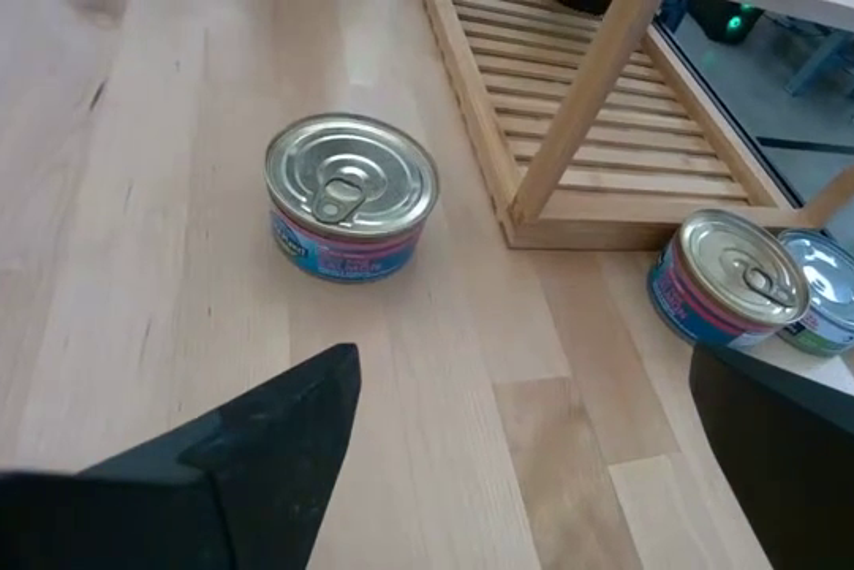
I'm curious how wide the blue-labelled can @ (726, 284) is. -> It's about 7.6 cm across.
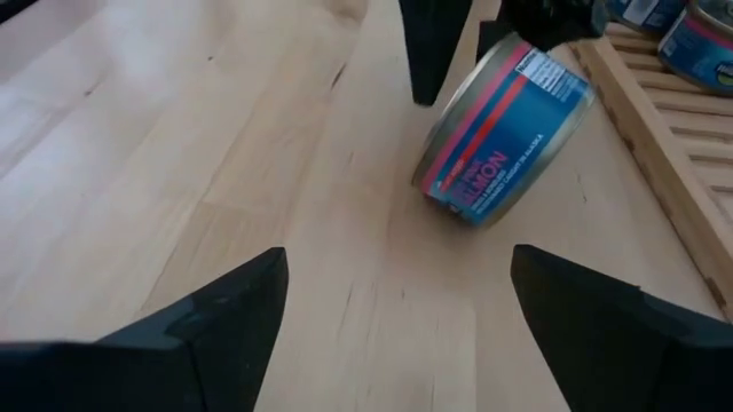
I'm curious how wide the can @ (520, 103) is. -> It's about 4.7 cm across.
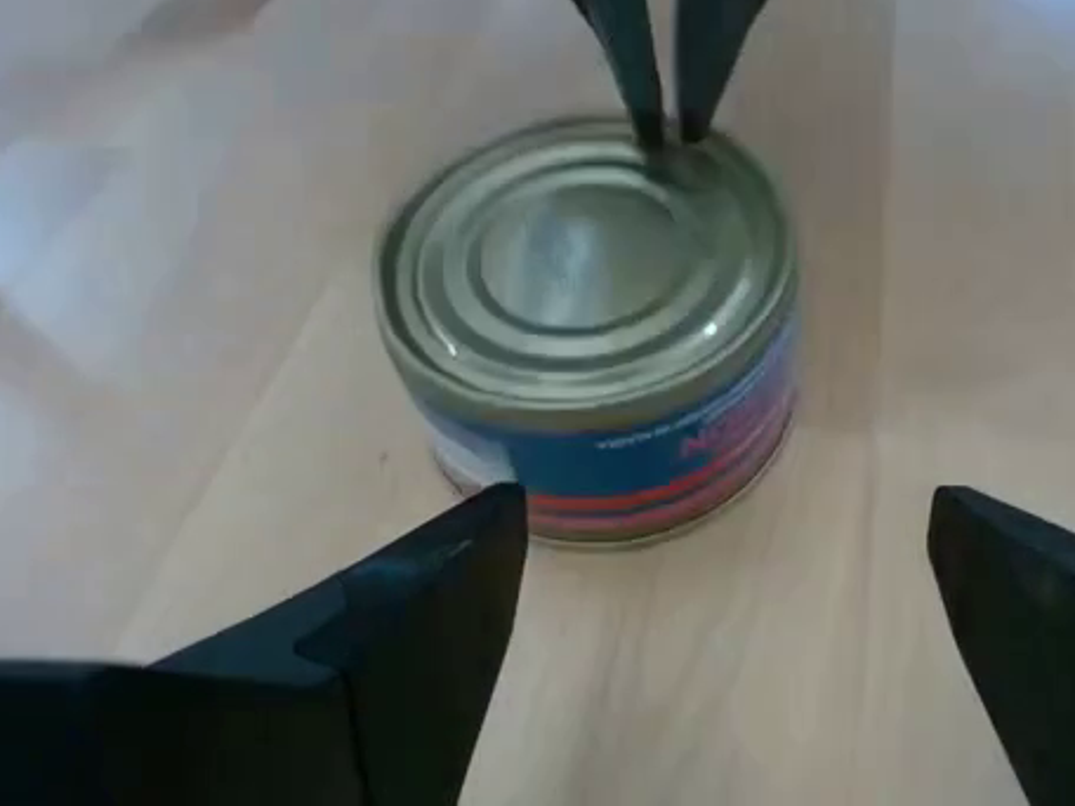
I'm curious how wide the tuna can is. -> It's about 7.2 cm across.
